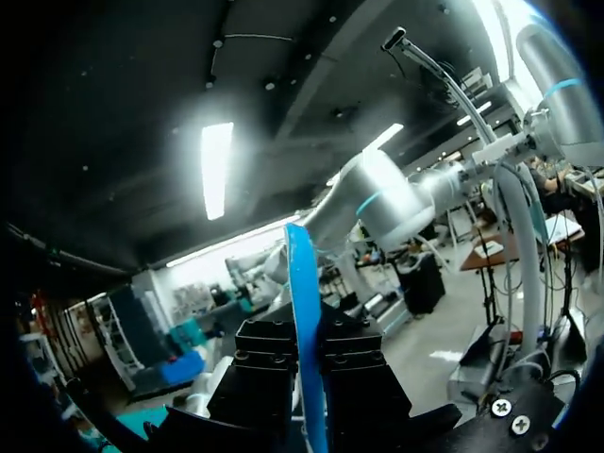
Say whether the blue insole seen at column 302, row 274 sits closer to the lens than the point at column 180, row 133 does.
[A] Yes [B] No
[A] Yes
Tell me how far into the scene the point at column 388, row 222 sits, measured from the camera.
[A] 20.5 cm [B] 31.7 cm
[B] 31.7 cm
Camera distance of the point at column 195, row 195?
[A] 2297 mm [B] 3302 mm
[B] 3302 mm
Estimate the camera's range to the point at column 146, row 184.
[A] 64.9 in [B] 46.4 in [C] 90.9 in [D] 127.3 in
[C] 90.9 in
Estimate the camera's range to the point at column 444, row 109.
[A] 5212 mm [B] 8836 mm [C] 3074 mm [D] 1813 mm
[C] 3074 mm
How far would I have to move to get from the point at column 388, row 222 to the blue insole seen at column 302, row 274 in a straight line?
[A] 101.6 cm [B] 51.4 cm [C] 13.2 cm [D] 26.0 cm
[D] 26.0 cm
